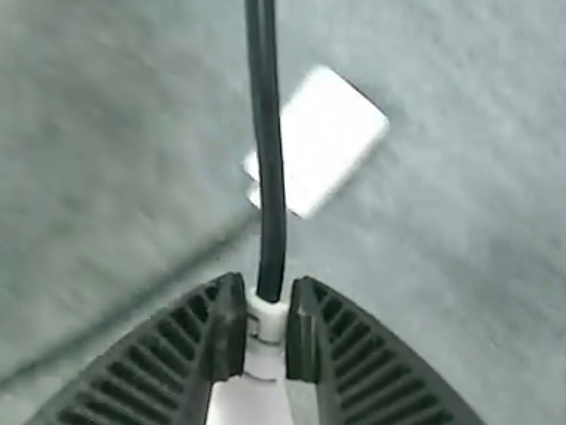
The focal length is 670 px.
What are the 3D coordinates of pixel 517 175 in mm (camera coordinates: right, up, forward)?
(94, 15, 264)

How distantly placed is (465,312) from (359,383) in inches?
6.63

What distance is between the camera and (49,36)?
268 millimetres

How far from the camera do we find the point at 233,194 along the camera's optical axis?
10.35 inches

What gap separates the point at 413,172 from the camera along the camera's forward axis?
0.866 ft

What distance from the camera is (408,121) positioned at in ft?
0.872

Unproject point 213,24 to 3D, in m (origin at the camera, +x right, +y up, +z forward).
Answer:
(-0.028, 0.075, 0.268)

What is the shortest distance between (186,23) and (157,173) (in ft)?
0.202

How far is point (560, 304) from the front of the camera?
260 mm

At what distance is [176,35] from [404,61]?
9.2 centimetres

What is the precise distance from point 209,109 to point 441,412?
0.192 meters

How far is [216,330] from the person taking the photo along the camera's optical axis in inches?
4.52

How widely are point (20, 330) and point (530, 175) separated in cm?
20.6

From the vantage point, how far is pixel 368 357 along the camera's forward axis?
0.109 m

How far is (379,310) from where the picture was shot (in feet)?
0.850

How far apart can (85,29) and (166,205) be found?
7.7 centimetres

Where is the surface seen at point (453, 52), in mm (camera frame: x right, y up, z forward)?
(69, 65, 269)

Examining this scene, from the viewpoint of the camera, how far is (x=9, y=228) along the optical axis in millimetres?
262
